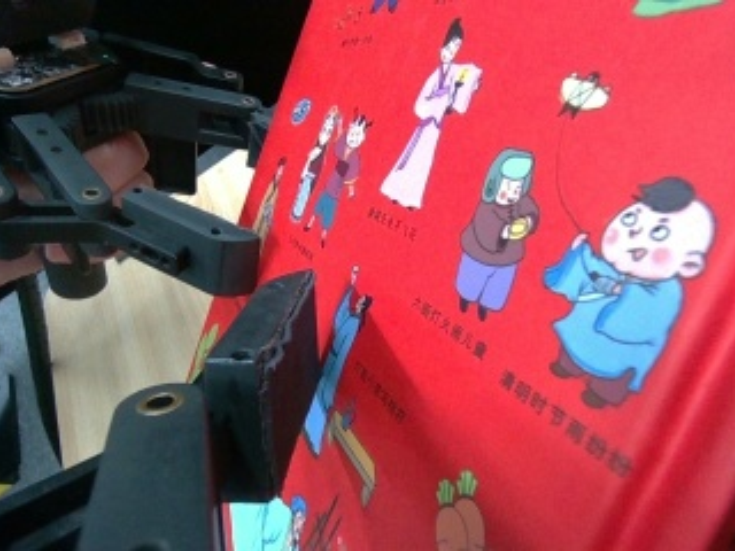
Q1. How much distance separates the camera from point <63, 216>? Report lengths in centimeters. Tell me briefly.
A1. The z-distance from the camera to point <63, 216> is 14.9 centimeters.

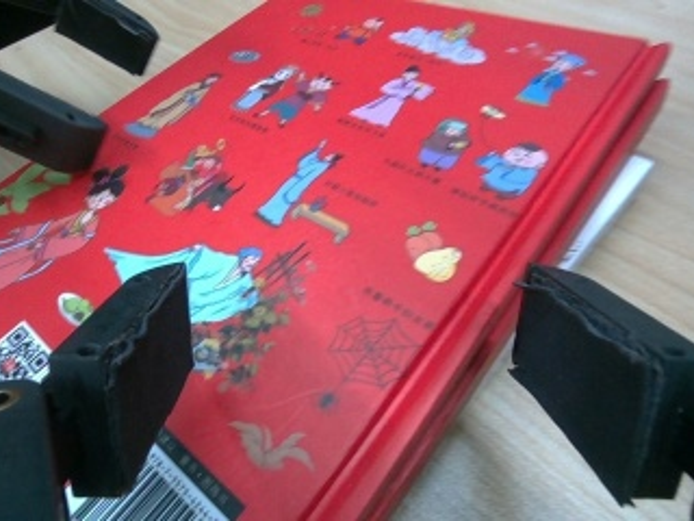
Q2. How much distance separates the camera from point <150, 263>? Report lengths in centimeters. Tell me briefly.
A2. The z-distance from the camera to point <150, 263> is 13.6 centimeters.

